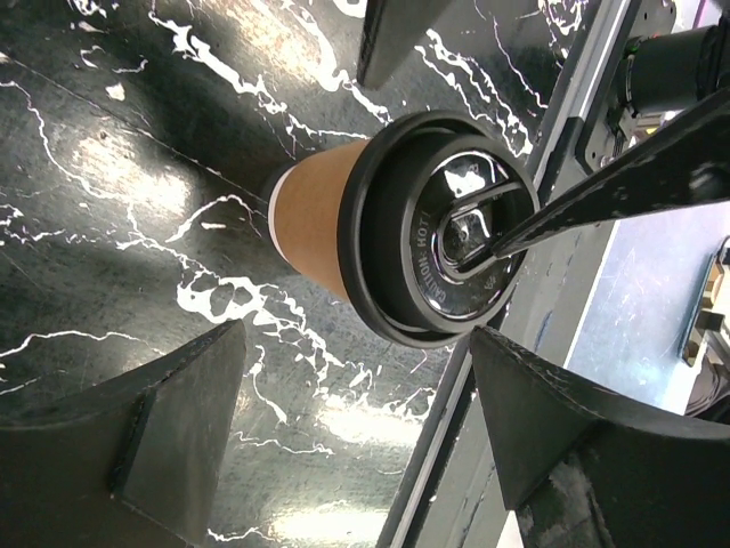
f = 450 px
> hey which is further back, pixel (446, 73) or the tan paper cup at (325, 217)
Pixel (446, 73)
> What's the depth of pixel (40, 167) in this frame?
0.164 m
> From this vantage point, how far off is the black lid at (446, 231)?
0.155 m
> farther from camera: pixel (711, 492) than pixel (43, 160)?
Nope
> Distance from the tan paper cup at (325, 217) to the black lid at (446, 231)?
0.043 m
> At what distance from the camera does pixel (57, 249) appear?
0.172 m
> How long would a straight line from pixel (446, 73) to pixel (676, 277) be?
0.494 m
